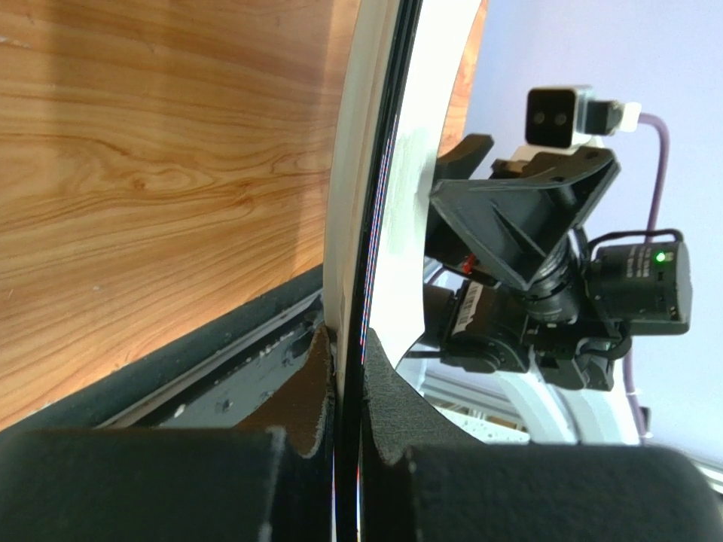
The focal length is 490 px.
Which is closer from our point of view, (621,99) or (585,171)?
(585,171)

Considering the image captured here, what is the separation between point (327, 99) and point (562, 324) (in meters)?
0.25

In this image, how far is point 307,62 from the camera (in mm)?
273

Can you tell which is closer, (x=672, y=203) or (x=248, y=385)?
(x=248, y=385)

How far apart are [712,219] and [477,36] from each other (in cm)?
38.9

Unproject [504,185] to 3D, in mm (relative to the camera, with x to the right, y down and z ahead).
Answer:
(78, -46, 268)

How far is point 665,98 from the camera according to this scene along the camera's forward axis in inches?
24.59

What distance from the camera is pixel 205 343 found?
253 mm

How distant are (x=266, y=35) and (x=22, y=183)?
13.7 cm

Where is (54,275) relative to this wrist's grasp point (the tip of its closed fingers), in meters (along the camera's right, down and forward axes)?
(-0.099, -0.019, 0.011)

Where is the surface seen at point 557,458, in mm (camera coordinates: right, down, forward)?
(13, 13, 33)

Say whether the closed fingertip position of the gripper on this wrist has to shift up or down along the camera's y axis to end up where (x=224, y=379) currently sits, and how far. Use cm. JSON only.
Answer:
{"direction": "down", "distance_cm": 4.0}

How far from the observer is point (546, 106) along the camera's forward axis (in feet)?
1.15

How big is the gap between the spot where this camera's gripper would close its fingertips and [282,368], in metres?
0.20

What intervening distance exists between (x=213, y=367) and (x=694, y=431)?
756 mm

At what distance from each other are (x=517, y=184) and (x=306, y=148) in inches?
4.90

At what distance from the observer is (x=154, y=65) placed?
0.579 feet

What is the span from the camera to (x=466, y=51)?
1.929 feet

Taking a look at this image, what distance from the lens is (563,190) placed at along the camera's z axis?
28.3cm

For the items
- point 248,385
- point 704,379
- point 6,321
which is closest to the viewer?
point 6,321

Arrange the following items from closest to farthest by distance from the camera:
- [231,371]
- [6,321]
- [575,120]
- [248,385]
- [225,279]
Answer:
[6,321] < [225,279] < [231,371] < [248,385] < [575,120]

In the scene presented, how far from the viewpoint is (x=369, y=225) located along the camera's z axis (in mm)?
94

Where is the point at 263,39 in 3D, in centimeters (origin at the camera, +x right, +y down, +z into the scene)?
(-4.7, -11.0, 23.2)

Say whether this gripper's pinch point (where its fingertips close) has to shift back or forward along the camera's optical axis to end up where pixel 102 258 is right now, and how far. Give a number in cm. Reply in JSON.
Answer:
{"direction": "forward", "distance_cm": 2.7}

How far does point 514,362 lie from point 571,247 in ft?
0.40

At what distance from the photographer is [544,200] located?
286 mm

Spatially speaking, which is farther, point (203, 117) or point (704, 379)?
point (704, 379)
